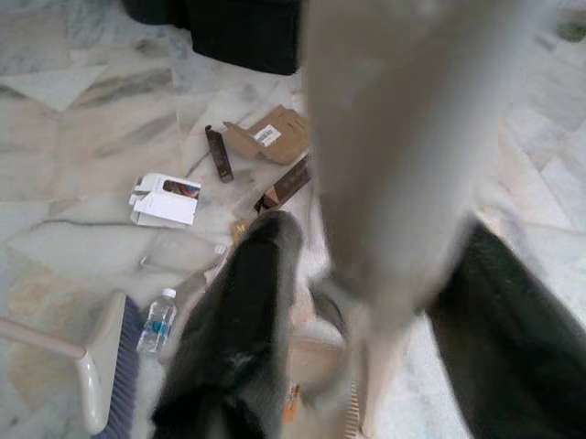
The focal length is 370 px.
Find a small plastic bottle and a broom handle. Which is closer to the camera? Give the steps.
Small plastic bottle: at (163, 310), depth ≈ 73.7 cm
Broom handle: at (58, 345), depth ≈ 45.4 cm
Compare the depths: 45.4 < 73.7
Answer: broom handle
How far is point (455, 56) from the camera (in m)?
0.068
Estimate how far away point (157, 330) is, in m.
0.702
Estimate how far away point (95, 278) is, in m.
0.774
